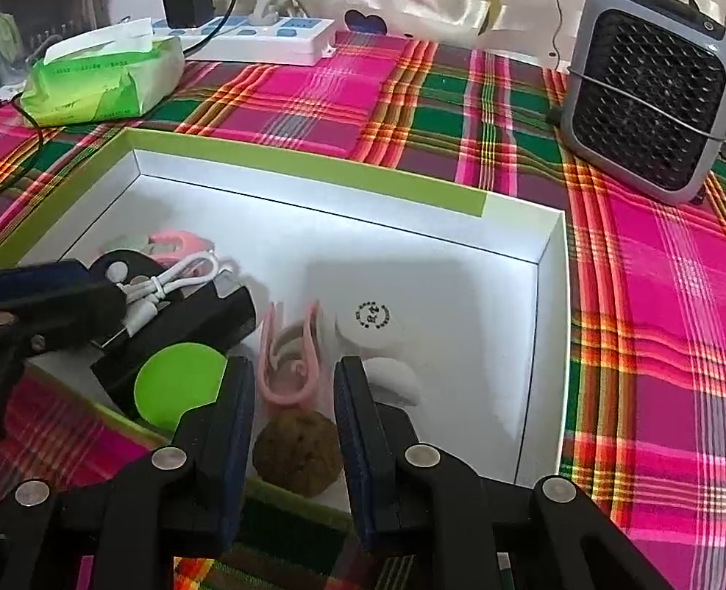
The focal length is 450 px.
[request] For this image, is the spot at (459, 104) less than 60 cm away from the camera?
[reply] Yes.
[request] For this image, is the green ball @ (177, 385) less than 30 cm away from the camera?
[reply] Yes.
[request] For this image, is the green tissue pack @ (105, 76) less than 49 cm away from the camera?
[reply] Yes.
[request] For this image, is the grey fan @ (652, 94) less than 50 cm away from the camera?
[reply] Yes.
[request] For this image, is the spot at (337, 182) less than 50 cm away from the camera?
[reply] Yes.
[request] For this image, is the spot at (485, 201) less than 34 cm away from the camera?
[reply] Yes.
